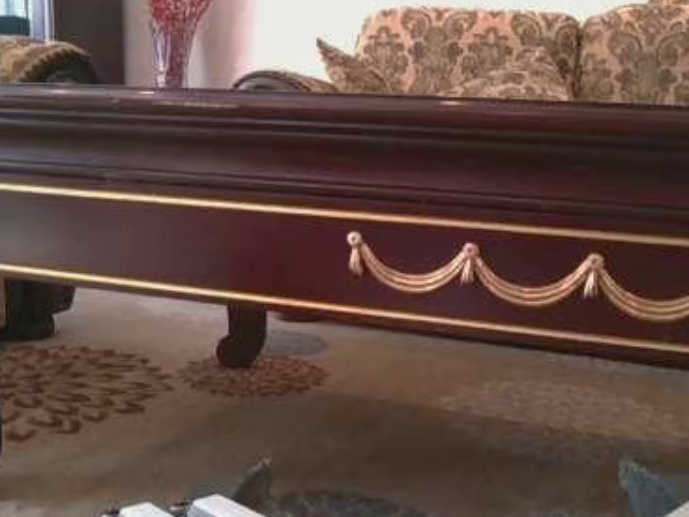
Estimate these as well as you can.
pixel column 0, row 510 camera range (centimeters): 94
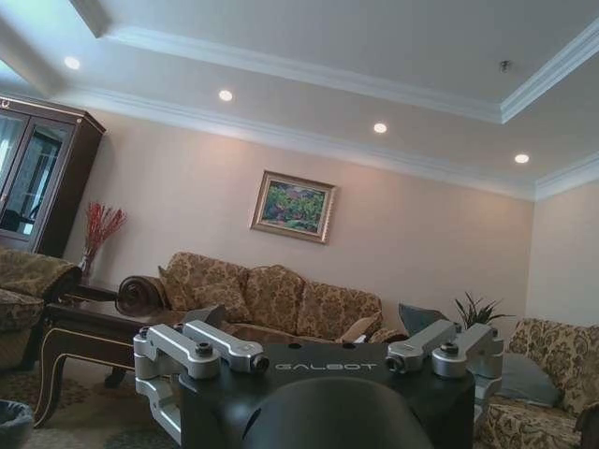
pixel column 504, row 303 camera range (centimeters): 379
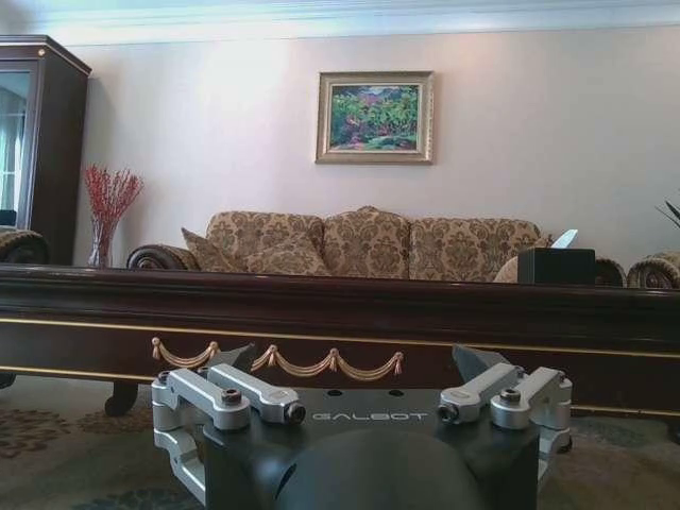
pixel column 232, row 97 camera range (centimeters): 303
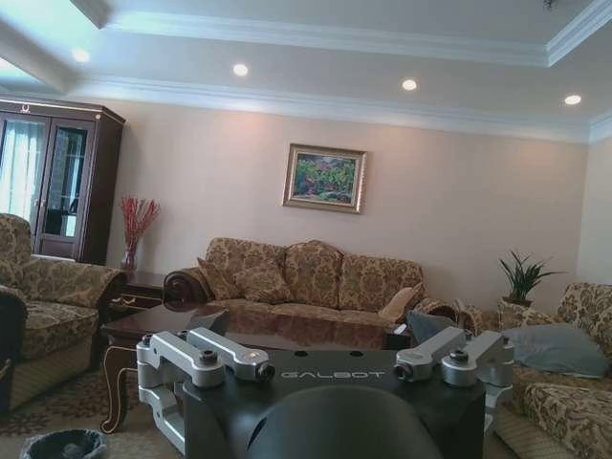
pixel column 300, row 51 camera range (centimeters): 299
